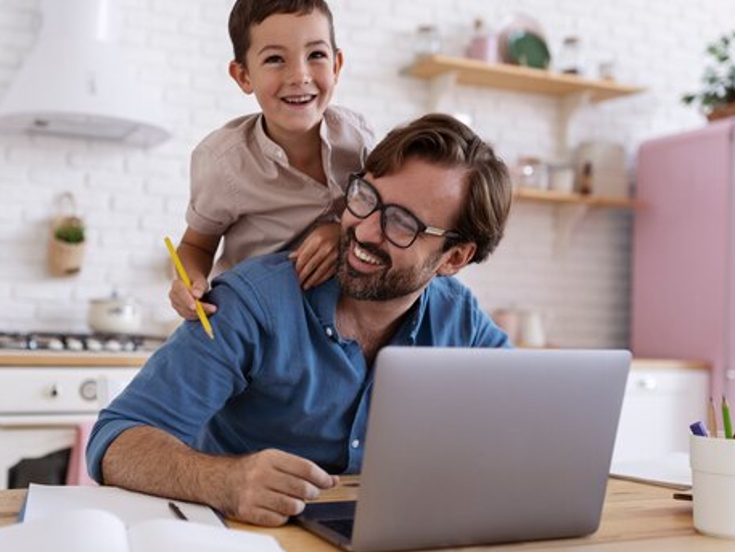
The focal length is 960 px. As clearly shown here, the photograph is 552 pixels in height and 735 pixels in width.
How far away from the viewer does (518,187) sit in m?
4.37

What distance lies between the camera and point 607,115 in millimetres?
4808

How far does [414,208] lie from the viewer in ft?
5.30

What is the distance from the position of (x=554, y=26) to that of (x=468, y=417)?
3.93 m

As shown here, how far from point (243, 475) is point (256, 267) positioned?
56cm

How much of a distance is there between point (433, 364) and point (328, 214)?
906mm

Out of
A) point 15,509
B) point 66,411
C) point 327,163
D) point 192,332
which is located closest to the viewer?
point 15,509

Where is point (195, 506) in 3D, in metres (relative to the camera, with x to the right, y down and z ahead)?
(-0.22, 0.30, 1.23)

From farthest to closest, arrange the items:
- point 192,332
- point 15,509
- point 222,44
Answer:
1. point 222,44
2. point 192,332
3. point 15,509

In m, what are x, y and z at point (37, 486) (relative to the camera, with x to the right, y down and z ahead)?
(-0.44, 0.28, 1.26)

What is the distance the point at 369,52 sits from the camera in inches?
167

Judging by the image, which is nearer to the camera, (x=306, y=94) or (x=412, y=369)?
(x=412, y=369)

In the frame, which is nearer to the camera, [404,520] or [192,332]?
[404,520]

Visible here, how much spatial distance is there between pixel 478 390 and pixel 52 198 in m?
2.94

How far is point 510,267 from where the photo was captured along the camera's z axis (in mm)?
4542

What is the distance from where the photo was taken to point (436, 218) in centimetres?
164

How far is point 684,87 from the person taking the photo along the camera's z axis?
501 centimetres

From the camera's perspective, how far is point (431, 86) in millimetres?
4350

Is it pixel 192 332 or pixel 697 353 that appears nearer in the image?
pixel 192 332

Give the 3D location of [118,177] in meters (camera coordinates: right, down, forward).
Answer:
(-0.99, -0.39, 3.76)

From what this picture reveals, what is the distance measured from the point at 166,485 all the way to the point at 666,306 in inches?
142

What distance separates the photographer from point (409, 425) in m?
1.04

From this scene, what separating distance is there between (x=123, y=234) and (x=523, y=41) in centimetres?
204
